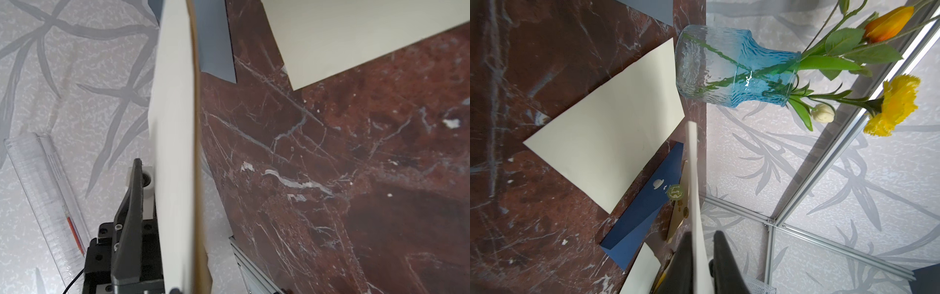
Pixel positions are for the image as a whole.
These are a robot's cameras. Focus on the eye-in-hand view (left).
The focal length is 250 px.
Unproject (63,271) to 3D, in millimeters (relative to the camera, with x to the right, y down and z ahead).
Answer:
(-416, 283, 526)

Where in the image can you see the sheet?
(176,126)

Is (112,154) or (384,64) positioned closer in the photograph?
(384,64)

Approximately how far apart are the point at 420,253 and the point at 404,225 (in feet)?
0.064

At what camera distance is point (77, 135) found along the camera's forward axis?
0.530 meters

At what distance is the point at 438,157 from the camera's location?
0.551 ft

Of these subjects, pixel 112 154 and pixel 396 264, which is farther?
pixel 112 154

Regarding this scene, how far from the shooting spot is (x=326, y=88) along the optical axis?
0.217 meters

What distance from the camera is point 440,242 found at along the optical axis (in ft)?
0.613

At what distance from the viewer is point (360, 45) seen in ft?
0.586

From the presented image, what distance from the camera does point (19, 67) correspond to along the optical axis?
47.3cm

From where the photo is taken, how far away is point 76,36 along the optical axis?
1.706 feet

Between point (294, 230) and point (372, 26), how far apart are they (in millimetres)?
245

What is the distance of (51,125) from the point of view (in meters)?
0.505

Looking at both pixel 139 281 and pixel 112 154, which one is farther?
pixel 112 154

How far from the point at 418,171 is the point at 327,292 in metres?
0.216

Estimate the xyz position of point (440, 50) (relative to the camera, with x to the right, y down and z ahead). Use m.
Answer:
(0.097, -0.044, 0.148)

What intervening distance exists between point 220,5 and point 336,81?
0.168 m
